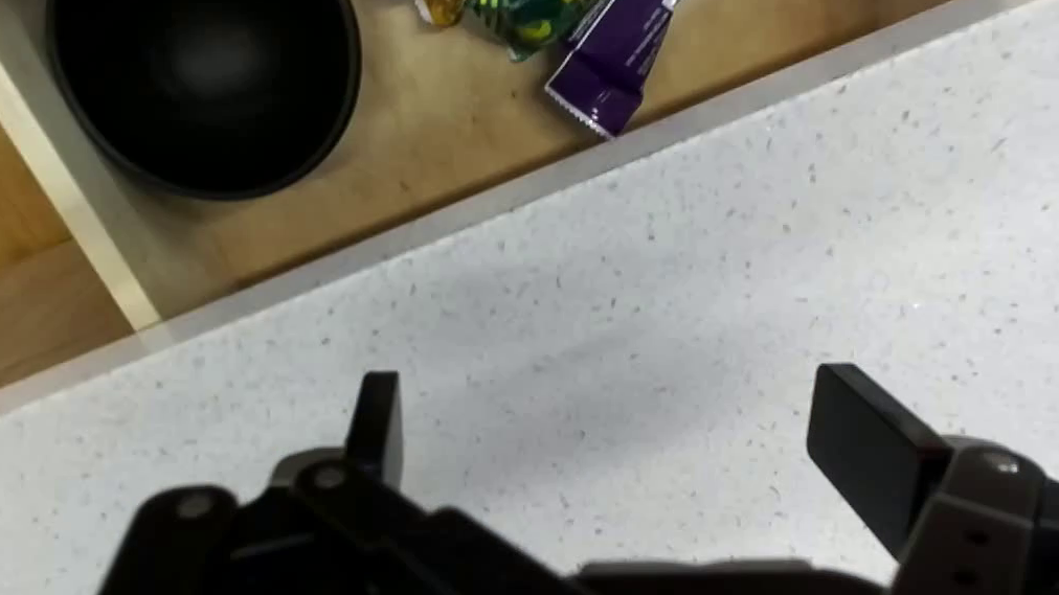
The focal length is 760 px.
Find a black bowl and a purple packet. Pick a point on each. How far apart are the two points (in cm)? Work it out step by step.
Black bowl: at (202, 31), depth: about 34.1 cm
Purple packet: at (598, 78), depth: about 34.6 cm
Gap across the image: about 17.8 cm
Depth gap = 34.6 - 34.1 = 0.5 cm
Distance = sqrt(gap across the image^2 + depth gap^2) = sqrt(17.8^2 + 0.5^2) = 17.8 cm
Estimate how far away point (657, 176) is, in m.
0.232
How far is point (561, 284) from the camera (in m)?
0.245
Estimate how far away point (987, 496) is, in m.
0.100
